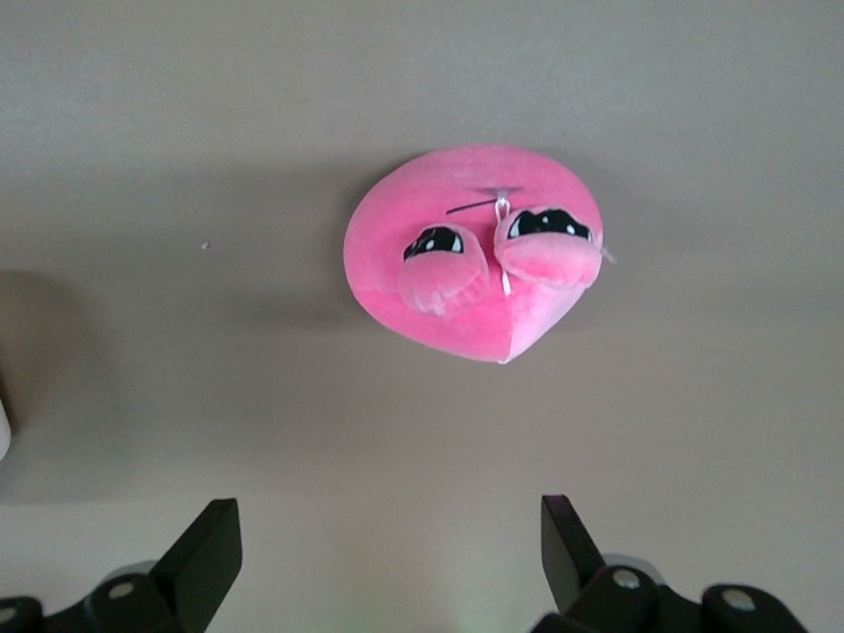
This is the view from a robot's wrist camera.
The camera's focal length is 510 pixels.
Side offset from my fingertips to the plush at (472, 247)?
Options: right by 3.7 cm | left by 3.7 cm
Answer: right by 3.7 cm
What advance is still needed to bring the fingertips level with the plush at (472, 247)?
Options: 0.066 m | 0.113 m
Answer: 0.113 m
